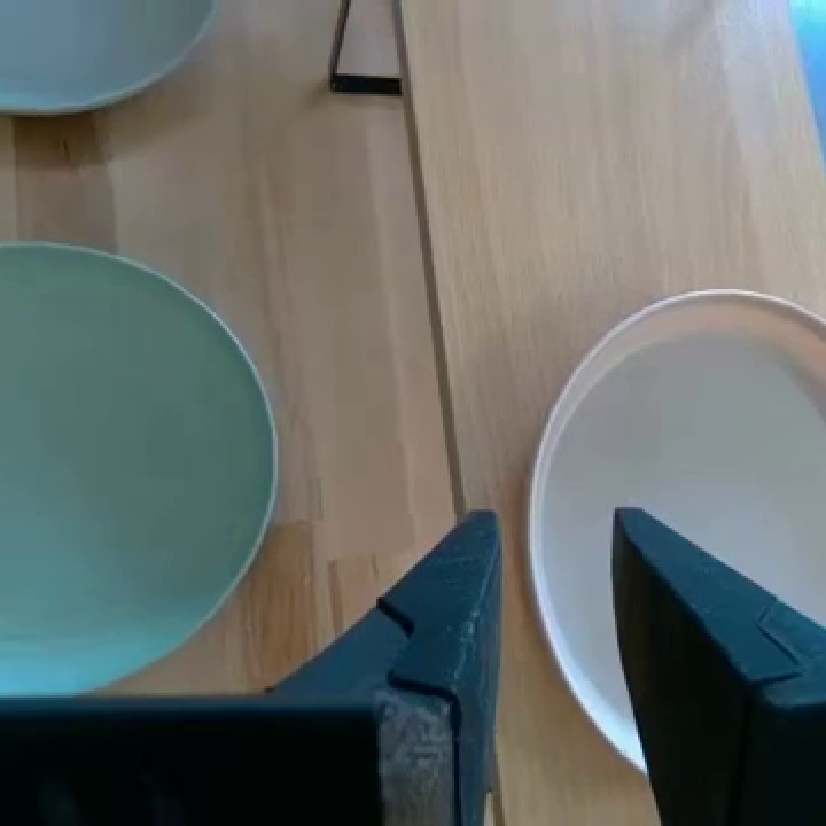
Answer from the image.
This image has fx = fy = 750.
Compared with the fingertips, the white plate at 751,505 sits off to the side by 9.4 centimetres right.
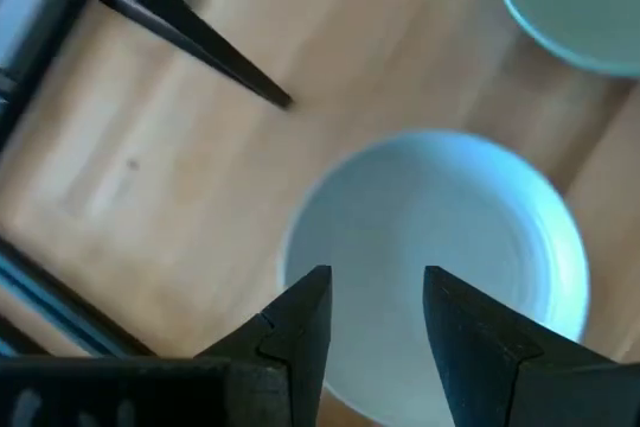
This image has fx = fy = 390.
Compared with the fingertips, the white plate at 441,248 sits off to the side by 5.6 centimetres right.
